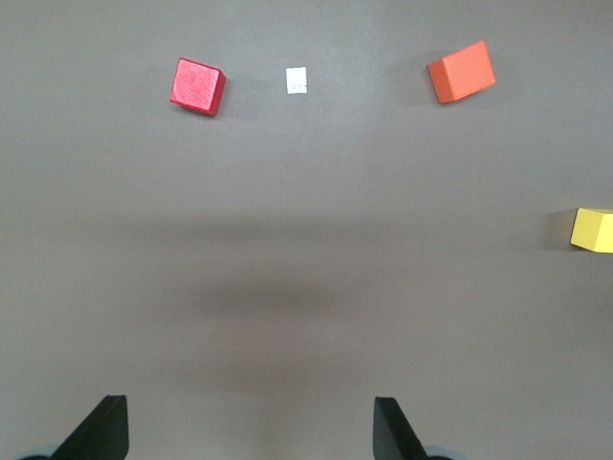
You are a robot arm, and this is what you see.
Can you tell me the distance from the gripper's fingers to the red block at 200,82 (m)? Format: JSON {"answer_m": 0.411}
